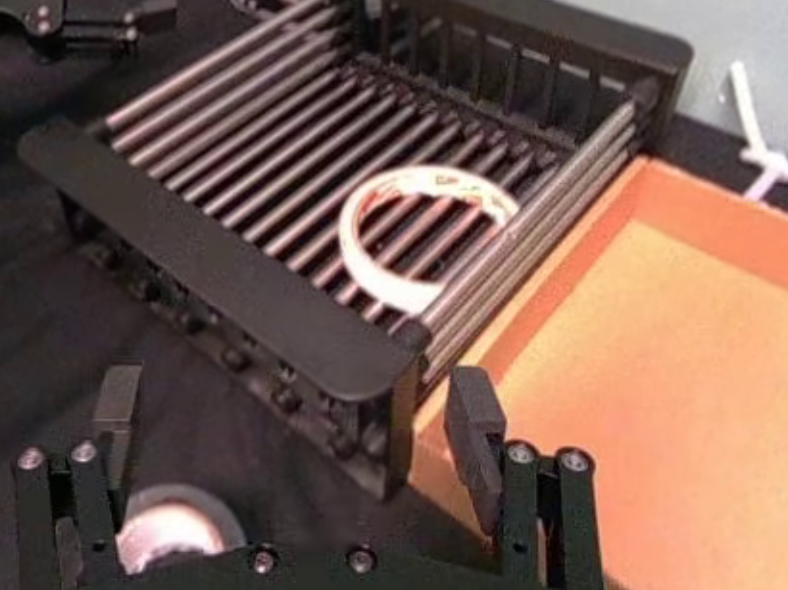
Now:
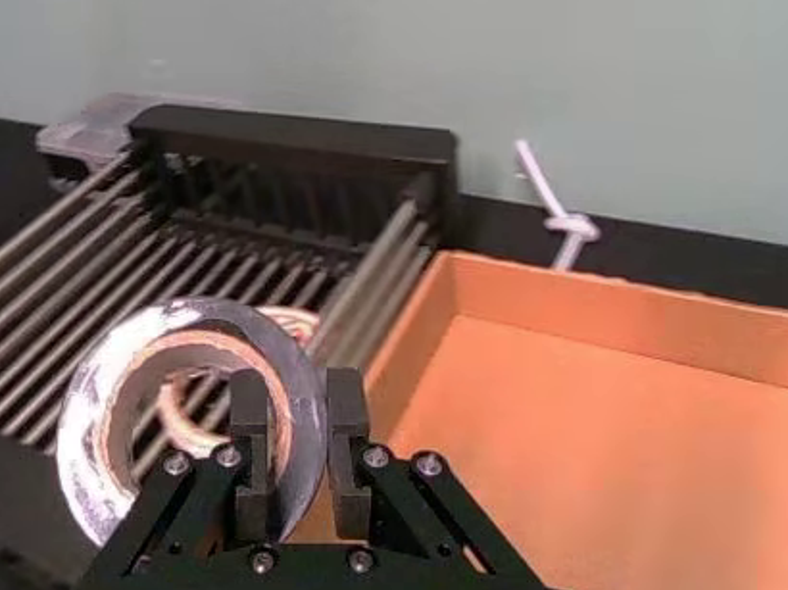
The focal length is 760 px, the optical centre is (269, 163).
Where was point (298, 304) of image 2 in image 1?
[475, 172]
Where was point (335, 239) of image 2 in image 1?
[521, 118]
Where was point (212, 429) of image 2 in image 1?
[387, 266]
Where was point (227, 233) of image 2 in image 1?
[409, 87]
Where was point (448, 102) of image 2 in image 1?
[670, 6]
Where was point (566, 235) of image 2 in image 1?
[761, 170]
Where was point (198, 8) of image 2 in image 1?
out of view
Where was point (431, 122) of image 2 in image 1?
[644, 22]
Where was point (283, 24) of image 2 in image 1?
out of view
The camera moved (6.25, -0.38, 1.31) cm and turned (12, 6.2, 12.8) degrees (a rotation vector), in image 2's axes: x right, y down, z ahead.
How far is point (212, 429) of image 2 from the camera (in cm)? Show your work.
In image 1: (387, 266)
Lens distortion: small
With the camera's turn undone = (387, 266) rotated by (-12, -6.2, -12.8) degrees = (347, 410)
Shift in x = 347 − 212 = 135 px
Pixels from centre = 347 − 269 = 78 px
Depth = (focal length × move right − pixels from centre × move ahead) ÷ shift = (760 × 6.25 − 78 × 1.31) ÷ 135 = (4750 − 102.18) ÷ 135 = 4647.82 ÷ 135 = 34.4 cm
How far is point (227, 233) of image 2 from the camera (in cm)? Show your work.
In image 1: (409, 87)
Lens distortion: small
With the camera's turn undone = (409, 87) rotated by (-12, -6.2, -12.8) degrees = (323, 226)
Shift in x = 323 − 227 = 96 px
Pixels from centre = 323 − 269 = 54 px
Depth = (focal length × move right − pixels from centre × move ahead) ÷ shift = (760 × 6.25 − 54 × 1.31) ÷ 96 = (4750 − 70.74) ÷ 96 = 4679.26 ÷ 96 = 48.7 cm
